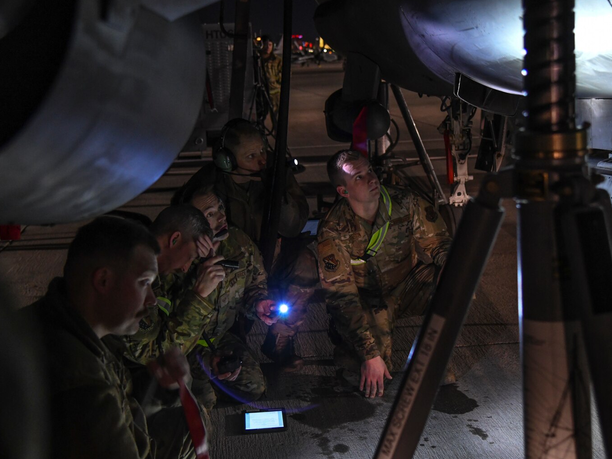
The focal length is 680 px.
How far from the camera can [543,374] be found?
0.88 metres

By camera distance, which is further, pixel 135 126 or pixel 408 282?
pixel 408 282

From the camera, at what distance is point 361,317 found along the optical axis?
304 centimetres

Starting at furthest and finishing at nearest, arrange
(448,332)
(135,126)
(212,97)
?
(212,97) > (448,332) > (135,126)

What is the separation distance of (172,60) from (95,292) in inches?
37.5

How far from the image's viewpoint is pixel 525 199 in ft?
2.98

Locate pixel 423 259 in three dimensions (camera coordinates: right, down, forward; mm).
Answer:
(629, 158, 3631)

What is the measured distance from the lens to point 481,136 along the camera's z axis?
19.5 feet

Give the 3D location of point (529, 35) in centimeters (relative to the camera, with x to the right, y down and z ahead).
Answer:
(30, -26, 91)

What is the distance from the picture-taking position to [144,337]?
2.60 meters

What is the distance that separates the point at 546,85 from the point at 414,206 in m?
2.54

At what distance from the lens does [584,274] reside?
34.1 inches

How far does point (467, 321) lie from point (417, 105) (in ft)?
46.2

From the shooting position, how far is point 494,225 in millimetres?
952

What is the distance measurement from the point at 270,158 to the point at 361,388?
187 centimetres

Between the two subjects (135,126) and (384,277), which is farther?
(384,277)

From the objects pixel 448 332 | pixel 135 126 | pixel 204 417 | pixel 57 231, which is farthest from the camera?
pixel 57 231

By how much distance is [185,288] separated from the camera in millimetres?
2853

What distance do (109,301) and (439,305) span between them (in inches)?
36.9

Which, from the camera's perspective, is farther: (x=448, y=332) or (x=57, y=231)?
(x=57, y=231)

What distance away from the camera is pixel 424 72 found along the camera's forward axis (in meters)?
3.38

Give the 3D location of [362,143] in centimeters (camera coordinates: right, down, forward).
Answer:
(34, -51, 403)

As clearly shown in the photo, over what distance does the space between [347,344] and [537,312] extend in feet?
7.95
